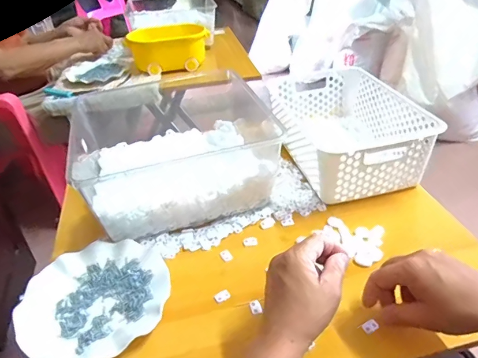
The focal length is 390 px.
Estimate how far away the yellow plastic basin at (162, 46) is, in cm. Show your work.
Edge pixels: (125, 43), (210, 35)
True size ≈ 26.2 cm
Apparent size = √((210 - 125)² + (43 - 35)²) = 85 px
Distance = focal length · true size / apparent size = 390 · 26.2 / 85 = 120.2 cm
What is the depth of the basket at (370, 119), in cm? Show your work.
Edge pixels: (282, 124), (446, 124)
True size ≈ 30.2 cm
Apparent size = 446 - 282 = 164 px
Distance = focal length · true size / apparent size = 390 · 30.2 / 164 = 71.8 cm
